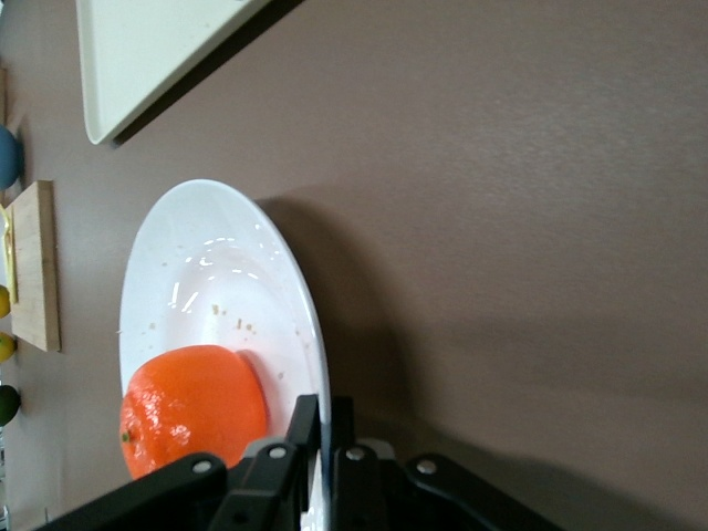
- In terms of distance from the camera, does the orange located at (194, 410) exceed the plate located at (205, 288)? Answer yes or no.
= No
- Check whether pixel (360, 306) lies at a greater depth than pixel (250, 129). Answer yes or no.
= No
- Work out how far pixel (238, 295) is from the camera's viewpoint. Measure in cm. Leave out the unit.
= 22.9
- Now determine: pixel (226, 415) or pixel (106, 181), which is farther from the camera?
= pixel (106, 181)
